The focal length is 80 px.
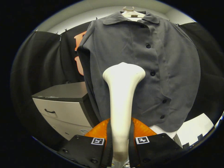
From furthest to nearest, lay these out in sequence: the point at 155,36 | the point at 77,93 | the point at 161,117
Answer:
the point at 77,93
the point at 161,117
the point at 155,36

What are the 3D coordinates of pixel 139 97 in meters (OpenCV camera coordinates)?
(0.083, 0.046, 0.220)

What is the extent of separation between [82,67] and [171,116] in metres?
0.37

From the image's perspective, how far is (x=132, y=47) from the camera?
8.05 inches

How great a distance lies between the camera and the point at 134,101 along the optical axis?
0.23m

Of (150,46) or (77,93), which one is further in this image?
(77,93)

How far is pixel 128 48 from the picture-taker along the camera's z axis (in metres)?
0.21

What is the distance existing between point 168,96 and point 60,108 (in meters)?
0.43

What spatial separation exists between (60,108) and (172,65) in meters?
0.48

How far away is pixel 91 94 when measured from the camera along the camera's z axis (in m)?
0.25

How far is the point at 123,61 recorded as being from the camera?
21.7 cm

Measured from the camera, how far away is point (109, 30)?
210 mm

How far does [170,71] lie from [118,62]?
0.17 meters

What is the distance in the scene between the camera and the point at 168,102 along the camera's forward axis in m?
0.19

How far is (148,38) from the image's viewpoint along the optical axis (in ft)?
0.61

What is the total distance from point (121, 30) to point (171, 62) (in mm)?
212

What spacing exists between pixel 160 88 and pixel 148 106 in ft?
0.24

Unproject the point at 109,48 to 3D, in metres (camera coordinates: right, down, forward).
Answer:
(-0.011, -0.129, 0.219)

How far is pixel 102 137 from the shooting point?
0.219 ft

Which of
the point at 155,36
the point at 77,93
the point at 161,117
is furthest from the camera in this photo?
the point at 77,93

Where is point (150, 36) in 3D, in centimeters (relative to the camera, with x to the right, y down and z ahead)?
(12.0, -18.6, 18.2)
